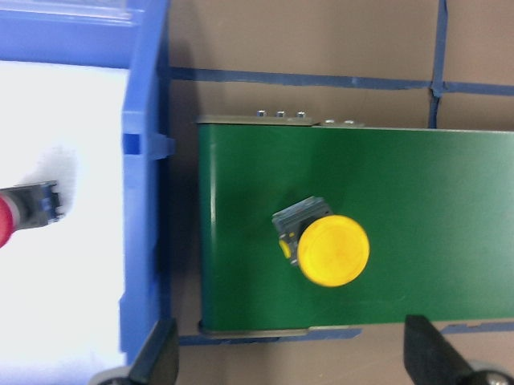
How should I move, left or right, to get my gripper in line with the red button @ (6, 214)? Answer in JSON.
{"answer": "left"}
Which side of the fingers is the yellow button @ (334, 244) on, and how far over (cm)? Answer in JSON. Count right as positive.
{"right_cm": 3.1}
What is the remaining forward travel for the fingers to reach the red button @ (6, 214) (cm)? Answer in JSON.
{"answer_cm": 7.4}
tcp to the yellow button @ (334, 244) along the approach axis, how far
Measure in cm. Answer in JSON.
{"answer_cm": 5.8}
